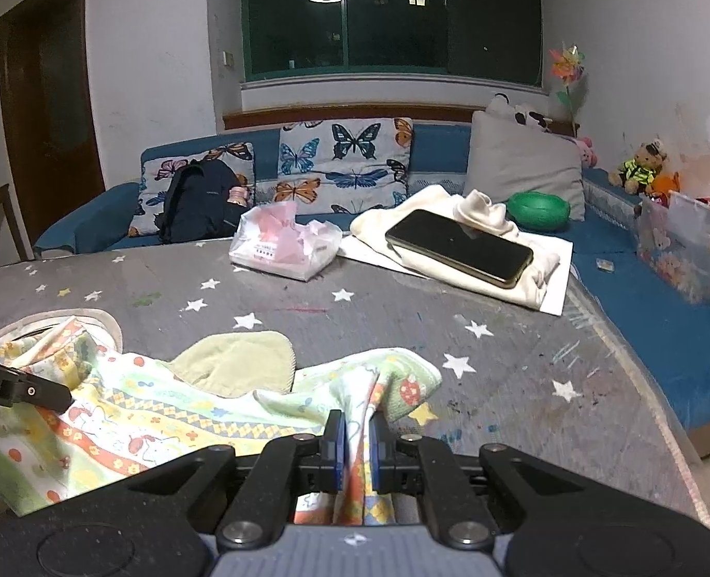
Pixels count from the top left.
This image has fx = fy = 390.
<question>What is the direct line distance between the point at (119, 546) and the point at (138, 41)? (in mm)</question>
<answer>approx. 2309 mm</answer>
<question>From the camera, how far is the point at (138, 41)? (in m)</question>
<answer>approx. 1.503 m</answer>
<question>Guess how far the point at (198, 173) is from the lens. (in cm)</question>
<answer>approx. 137.7 cm</answer>
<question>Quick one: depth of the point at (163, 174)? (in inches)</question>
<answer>approx. 65.1 in</answer>
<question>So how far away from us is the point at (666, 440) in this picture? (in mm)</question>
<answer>approx. 196 mm</answer>
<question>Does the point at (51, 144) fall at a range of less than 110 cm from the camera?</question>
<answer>no</answer>
